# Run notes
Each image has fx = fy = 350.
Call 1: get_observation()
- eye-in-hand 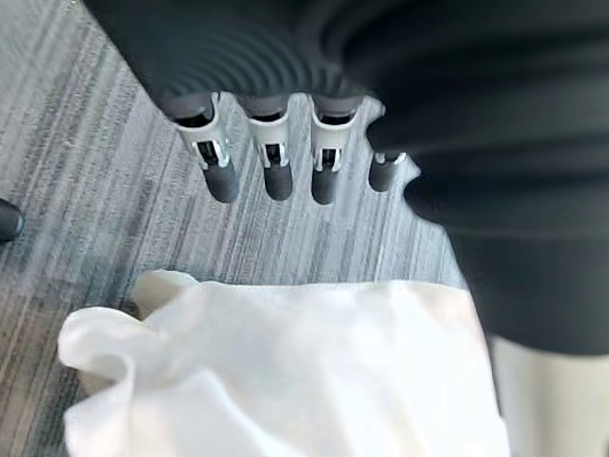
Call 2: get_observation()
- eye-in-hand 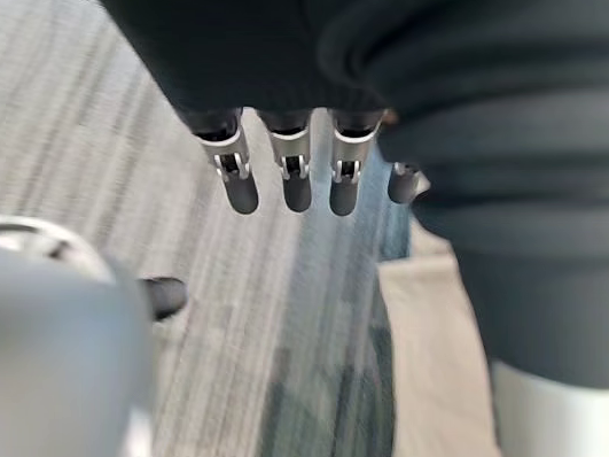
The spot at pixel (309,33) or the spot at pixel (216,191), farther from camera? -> Farther: the spot at pixel (216,191)
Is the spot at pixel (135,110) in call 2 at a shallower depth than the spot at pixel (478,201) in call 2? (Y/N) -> N
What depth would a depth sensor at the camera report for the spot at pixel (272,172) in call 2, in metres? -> Around 0.600 meters.
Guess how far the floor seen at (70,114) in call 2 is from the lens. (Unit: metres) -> Its depth is about 0.518 meters.
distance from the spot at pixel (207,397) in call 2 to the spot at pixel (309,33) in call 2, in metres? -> roughly 0.538 meters
